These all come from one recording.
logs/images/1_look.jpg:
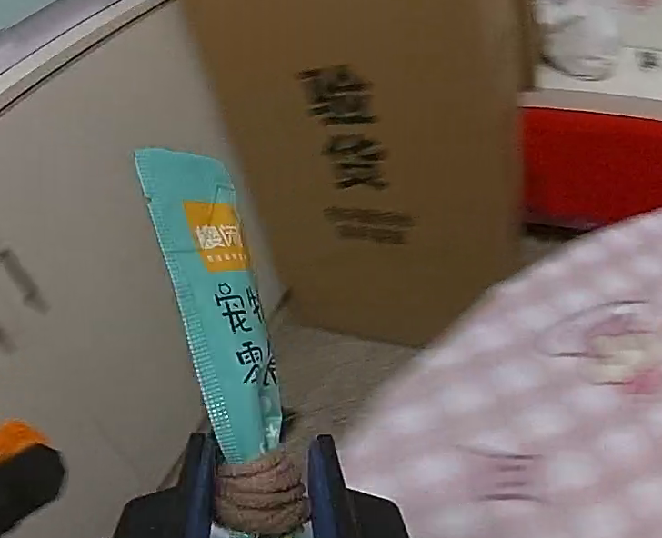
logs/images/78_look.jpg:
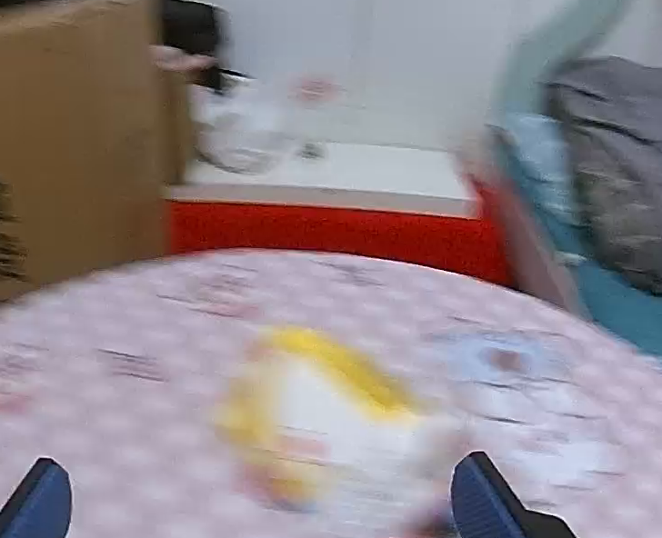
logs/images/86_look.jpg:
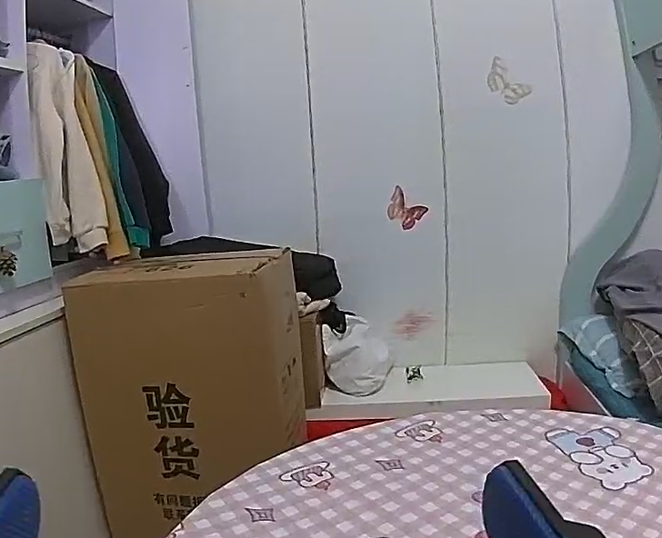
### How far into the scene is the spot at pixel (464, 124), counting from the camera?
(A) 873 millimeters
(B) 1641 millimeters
(B) 1641 millimeters

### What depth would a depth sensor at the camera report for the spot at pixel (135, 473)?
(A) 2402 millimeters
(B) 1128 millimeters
(B) 1128 millimeters

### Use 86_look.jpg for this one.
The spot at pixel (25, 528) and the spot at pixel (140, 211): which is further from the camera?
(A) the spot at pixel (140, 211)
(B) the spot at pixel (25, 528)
(A) the spot at pixel (140, 211)

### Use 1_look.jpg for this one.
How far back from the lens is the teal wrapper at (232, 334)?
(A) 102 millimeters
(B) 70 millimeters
(A) 102 millimeters

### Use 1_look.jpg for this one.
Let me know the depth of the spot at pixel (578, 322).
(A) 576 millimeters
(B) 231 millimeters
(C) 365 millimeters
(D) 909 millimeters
(B) 231 millimeters

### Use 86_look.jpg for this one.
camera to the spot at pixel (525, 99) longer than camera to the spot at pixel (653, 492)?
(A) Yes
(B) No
(A) Yes

